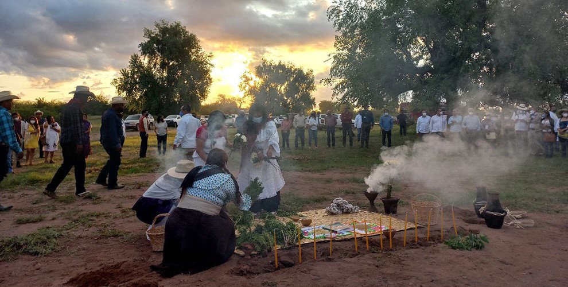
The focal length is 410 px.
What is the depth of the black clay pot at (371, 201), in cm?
735.9
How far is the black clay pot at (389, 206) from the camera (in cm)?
707.4
